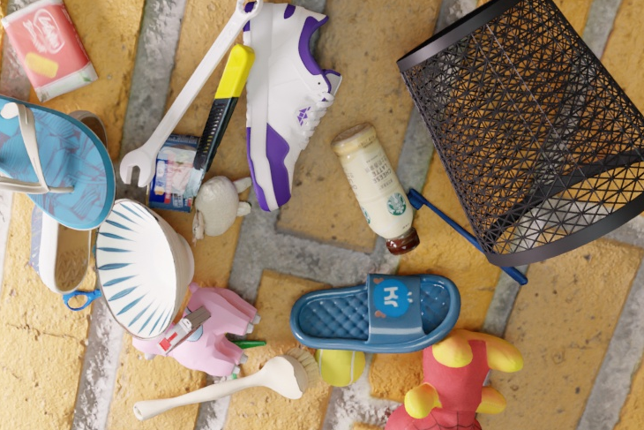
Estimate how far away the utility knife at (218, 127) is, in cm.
93.5
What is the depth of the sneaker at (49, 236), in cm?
102.1
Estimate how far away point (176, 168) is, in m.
0.977
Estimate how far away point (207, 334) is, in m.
1.012
